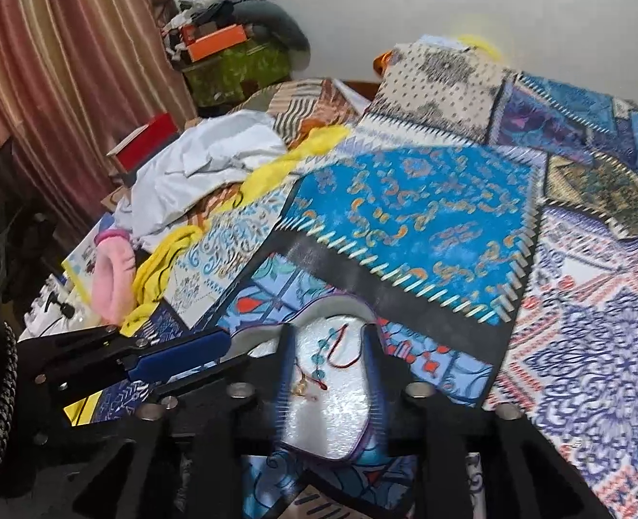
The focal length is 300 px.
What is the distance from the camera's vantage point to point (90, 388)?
0.106 meters

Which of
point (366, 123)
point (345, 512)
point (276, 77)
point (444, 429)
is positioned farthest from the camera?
point (276, 77)

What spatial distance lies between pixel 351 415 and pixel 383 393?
0.075 meters

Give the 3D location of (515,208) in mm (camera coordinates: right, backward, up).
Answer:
(183, -232, 48)

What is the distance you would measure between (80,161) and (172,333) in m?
1.536

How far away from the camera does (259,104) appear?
38.04 inches

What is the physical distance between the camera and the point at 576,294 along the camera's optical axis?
0.523ft

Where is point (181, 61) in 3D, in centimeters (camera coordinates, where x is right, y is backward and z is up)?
(-73.0, -119.3, 104.4)

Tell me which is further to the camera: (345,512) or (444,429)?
(345,512)

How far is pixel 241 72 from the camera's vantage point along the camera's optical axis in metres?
1.227

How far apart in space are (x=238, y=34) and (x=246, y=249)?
135.2 centimetres

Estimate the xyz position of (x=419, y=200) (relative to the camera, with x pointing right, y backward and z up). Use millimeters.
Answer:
(92, -260, 55)

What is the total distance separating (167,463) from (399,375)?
0.246 ft

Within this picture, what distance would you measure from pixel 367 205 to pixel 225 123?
2.404 ft

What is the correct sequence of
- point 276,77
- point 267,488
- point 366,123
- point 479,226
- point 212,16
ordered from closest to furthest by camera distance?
point 267,488
point 479,226
point 366,123
point 212,16
point 276,77

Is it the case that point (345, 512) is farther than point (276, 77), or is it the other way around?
point (276, 77)

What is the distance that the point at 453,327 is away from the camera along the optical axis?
18.8cm

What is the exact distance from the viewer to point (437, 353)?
0.178m

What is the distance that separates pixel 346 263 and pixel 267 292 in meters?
0.065

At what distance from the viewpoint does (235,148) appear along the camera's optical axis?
2.298 feet

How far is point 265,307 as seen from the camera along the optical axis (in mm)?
224

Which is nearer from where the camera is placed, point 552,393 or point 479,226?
point 552,393

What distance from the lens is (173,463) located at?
61 mm
